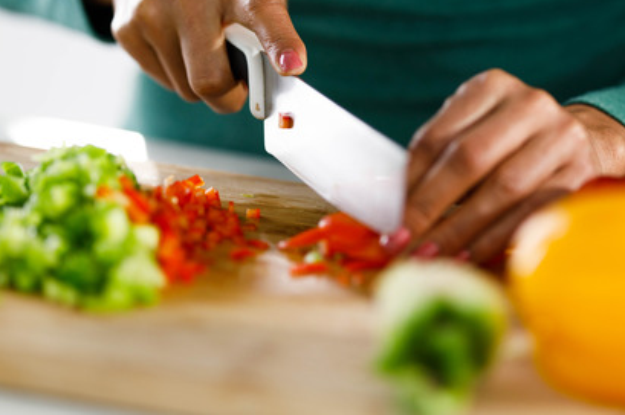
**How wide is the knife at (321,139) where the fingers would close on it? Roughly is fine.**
2 in.

